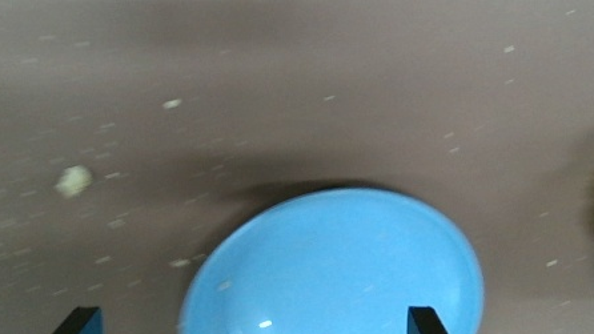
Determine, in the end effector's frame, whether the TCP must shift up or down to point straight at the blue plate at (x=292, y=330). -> Down
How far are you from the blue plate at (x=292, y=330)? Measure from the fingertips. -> About 21.1 centimetres
